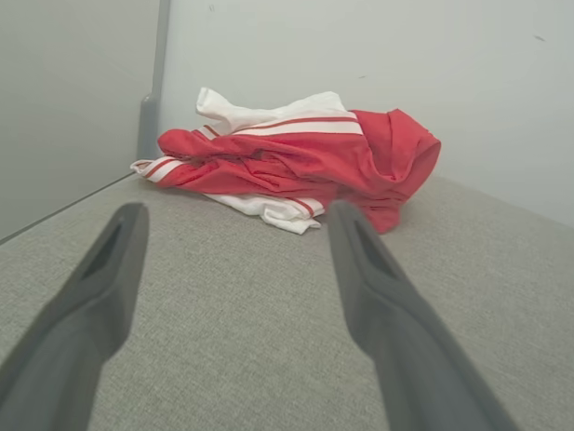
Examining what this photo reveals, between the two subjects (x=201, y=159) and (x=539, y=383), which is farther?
(x=201, y=159)

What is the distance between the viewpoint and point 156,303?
28.8 centimetres

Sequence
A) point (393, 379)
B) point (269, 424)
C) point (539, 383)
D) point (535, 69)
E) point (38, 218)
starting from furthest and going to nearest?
point (38, 218) > point (535, 69) > point (539, 383) > point (269, 424) > point (393, 379)

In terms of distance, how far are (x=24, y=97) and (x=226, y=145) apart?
0.430 metres

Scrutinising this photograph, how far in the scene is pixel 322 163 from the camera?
35.4cm

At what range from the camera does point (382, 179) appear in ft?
1.162

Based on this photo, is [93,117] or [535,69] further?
[93,117]

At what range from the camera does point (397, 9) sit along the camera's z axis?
0.659 meters

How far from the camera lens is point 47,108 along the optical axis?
67.4 cm

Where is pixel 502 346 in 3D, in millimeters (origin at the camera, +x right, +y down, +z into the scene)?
(138, 84, 306)

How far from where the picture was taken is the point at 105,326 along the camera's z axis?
7.8 cm

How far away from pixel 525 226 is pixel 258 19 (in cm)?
53.9

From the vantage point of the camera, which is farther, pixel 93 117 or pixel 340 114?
pixel 93 117

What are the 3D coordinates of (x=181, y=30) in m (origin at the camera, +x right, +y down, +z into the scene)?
(-0.204, -0.356, 0.840)

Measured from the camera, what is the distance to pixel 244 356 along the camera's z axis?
0.268m

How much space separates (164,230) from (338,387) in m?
0.174

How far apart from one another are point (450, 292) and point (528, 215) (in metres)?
0.207

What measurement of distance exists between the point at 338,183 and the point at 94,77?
1.832ft

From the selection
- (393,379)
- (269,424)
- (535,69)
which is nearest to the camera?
(393,379)

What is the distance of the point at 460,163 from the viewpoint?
27.84 inches

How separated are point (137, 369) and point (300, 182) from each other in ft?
0.602

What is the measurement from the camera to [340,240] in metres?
0.099

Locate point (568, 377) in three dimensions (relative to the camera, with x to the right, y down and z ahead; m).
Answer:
(0.174, 0.100, 0.296)
